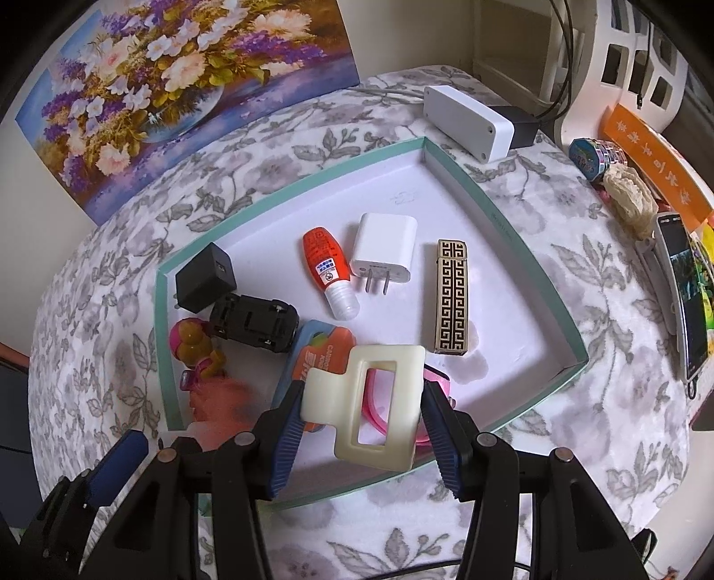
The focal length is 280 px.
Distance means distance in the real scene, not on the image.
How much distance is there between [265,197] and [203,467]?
0.21 m

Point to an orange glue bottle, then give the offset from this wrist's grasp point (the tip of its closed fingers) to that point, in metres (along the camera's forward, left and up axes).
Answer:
(328, 267), offset (0.058, 0.024, 0.069)

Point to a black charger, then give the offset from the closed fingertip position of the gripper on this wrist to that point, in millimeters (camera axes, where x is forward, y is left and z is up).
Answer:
(205, 281), offset (66, 126, 63)

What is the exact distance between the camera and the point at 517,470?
0.06m

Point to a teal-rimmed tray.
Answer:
(503,223)

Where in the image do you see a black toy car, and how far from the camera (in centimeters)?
(254, 323), 17.6 centimeters

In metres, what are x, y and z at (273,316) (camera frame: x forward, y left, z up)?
(0.177, 0.059, -0.001)

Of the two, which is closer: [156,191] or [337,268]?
[337,268]

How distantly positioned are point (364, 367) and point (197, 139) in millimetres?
461

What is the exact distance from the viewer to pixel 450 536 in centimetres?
13.4

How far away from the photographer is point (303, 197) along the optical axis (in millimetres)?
229

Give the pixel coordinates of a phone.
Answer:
(688, 294)

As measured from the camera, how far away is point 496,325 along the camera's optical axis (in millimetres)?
175

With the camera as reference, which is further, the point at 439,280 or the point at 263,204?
the point at 263,204

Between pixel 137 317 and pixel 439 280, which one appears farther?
pixel 137 317

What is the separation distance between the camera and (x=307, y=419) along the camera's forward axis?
0.10 m

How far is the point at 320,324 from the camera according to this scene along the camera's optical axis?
17.5 centimetres

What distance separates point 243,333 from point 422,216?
0.547 ft

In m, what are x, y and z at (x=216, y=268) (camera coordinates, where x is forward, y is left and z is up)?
(0.197, 0.117, 0.037)

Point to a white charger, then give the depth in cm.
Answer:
(385, 245), 17.9 cm

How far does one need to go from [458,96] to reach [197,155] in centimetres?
38.9

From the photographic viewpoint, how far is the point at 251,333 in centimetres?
17.6

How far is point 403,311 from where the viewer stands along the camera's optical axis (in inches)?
7.48
